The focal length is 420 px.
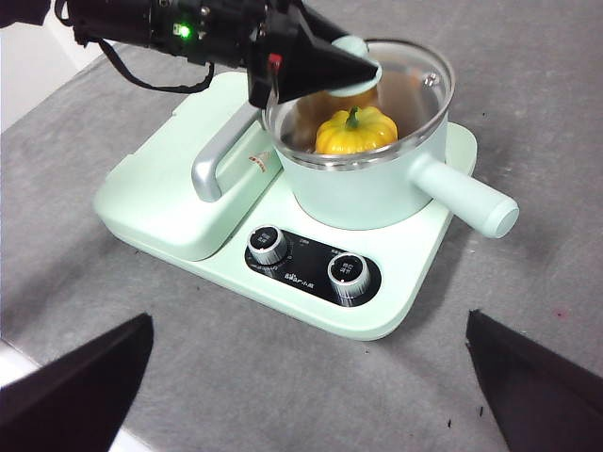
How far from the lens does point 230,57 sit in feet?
1.037

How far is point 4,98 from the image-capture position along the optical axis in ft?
2.646

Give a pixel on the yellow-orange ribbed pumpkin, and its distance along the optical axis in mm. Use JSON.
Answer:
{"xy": [355, 131], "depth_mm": 398}

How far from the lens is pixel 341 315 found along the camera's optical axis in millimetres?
340

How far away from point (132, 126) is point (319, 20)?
18.05 inches

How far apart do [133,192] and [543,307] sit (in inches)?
16.06

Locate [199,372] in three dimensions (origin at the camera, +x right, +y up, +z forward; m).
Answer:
(-0.103, -0.138, 0.399)

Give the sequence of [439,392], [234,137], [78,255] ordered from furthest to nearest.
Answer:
[78,255], [234,137], [439,392]

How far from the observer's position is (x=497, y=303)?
0.373 meters

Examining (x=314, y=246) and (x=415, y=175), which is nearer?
(x=415, y=175)

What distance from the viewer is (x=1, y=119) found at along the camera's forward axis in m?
0.812

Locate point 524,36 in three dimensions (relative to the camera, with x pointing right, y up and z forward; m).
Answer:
(0.302, 0.265, 0.598)

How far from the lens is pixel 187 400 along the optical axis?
0.384 meters

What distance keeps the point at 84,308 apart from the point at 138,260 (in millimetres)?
77

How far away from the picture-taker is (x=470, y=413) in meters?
0.324

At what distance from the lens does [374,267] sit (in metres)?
0.357

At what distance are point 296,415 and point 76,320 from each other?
280mm

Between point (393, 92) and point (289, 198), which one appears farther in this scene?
point (289, 198)
